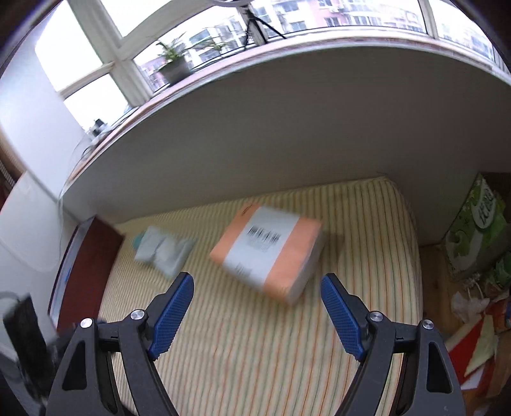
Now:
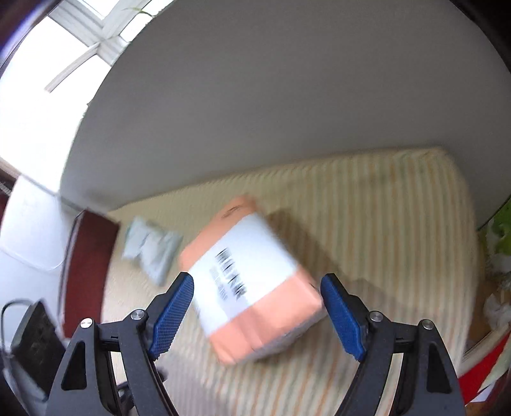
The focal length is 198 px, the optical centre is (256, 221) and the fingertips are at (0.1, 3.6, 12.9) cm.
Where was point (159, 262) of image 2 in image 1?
[174, 260]
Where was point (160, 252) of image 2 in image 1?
[176, 251]
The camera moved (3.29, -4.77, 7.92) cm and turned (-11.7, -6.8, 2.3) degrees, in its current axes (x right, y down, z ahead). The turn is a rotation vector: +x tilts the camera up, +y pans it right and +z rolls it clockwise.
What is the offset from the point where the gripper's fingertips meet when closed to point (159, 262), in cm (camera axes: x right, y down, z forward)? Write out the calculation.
Same point in image 1: (174, 260)
Lens distortion: too large to triangulate
Depth by eye ≈ 22.5 cm
Right of the camera ≈ -12.2 cm
Down from the camera ≈ 5.2 cm
Offset = (right, down, depth) - fingertips = (-12.2, 5.2, 22.5) - (0.1, 3.6, 12.9) = (-12.3, 1.6, 9.6) cm
Is that point where the fingertips would close? no
